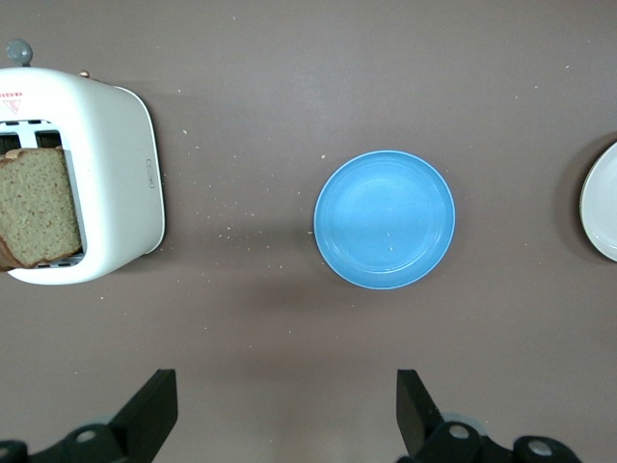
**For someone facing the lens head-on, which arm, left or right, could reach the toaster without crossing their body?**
right

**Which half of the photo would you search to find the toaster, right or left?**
left

